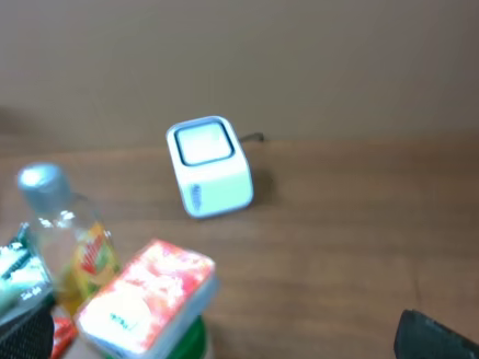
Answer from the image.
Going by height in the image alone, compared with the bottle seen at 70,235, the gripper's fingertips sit lower.
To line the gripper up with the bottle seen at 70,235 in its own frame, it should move 11.4 centimetres left and 6.4 centimetres down.
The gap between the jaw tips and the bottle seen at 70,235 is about 20.0 centimetres.
